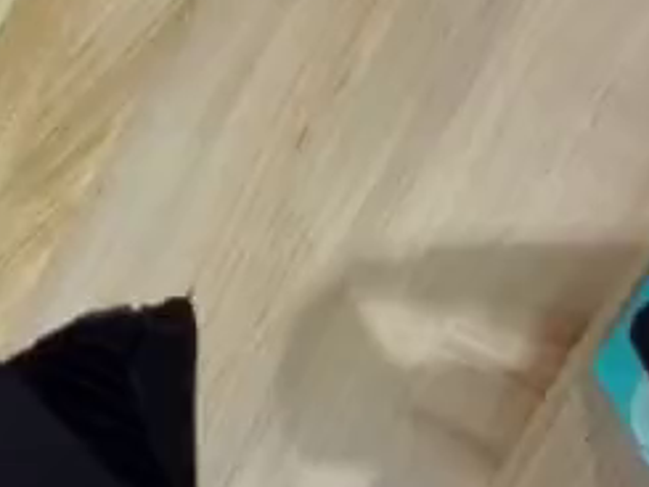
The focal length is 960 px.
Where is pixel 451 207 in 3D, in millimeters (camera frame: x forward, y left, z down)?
(423, -53, -15)

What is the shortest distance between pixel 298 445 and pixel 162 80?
0.602ft

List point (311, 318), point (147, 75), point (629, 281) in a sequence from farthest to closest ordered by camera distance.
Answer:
point (147, 75) → point (311, 318) → point (629, 281)

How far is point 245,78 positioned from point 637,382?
8.40 inches

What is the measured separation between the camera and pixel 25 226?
468mm

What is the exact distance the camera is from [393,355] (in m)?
0.42

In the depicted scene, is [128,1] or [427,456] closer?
[427,456]

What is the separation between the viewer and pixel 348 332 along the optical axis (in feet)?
1.40

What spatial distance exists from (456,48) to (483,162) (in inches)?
2.03

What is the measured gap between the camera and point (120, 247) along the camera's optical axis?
1.494ft

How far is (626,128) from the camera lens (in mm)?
411

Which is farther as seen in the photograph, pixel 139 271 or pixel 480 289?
pixel 139 271

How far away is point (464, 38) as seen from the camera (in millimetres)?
429

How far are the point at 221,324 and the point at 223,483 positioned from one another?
0.07m

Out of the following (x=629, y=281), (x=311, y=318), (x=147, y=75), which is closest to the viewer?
(x=629, y=281)

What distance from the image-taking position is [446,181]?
0.42 metres

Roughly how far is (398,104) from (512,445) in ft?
0.50

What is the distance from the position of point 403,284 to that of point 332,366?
48 mm

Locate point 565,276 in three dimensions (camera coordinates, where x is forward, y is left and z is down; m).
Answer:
(0.410, -0.097, 0.014)

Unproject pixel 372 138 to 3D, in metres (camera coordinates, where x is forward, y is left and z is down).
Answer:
(0.434, -0.020, -0.046)

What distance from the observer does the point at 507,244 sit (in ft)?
1.36

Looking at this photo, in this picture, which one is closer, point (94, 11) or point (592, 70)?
point (592, 70)

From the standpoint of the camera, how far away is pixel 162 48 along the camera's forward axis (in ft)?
1.51
